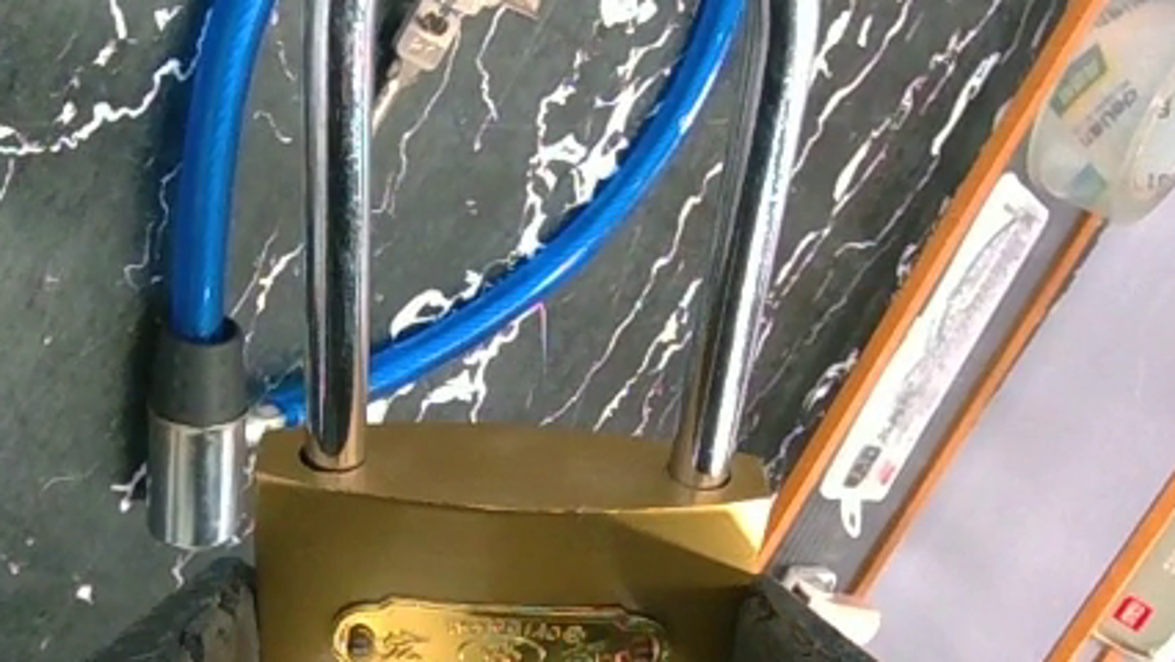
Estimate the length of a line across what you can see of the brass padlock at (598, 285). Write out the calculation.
Physical span: about 4.6 cm
Edge pixels: (306, 256), (759, 302)
Apparent span = sqrt((759 - 306)^2 + (302 - 256)^2) = 455 px
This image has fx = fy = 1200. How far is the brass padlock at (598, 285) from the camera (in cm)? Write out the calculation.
Distance from the camera = focal length * physical span / apparent span = 1200 * 4.6 / 455 = 12.1 cm
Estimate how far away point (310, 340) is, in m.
0.127
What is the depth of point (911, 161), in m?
0.530
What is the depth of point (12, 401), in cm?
27.9
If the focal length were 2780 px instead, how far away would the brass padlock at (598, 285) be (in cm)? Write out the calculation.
Distance from the camera = focal length * physical span / apparent span = 2780 * 4.6 / 455 = 28.1 cm
